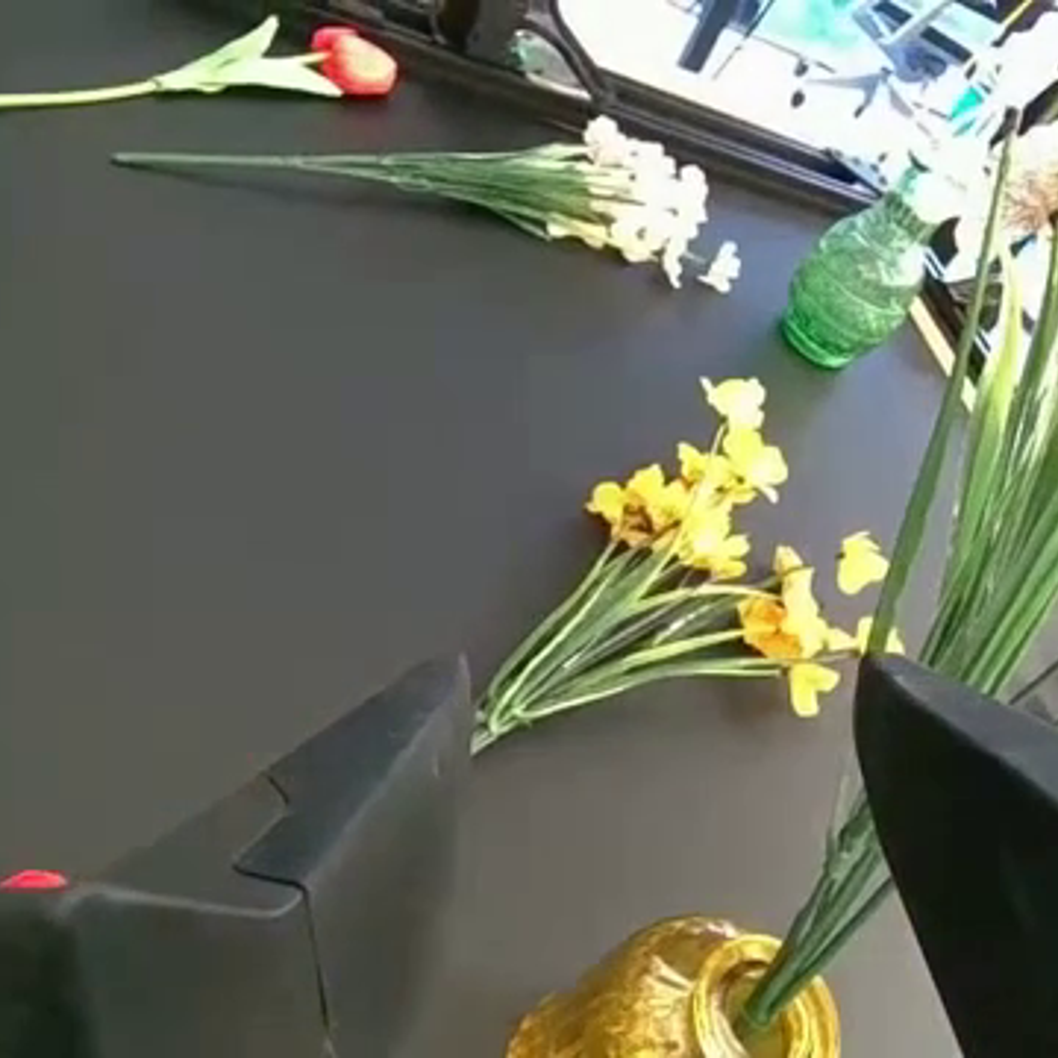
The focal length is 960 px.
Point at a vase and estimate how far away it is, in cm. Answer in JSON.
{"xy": [859, 274], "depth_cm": 58.1}
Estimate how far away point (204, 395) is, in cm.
38.9
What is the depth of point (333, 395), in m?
0.42
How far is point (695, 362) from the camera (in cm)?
56.3
